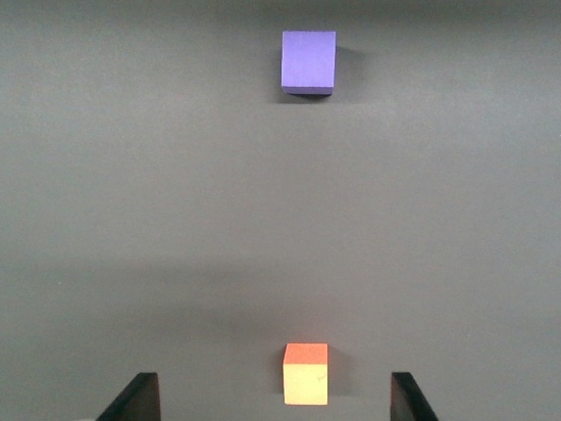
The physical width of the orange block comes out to 0.062 m.
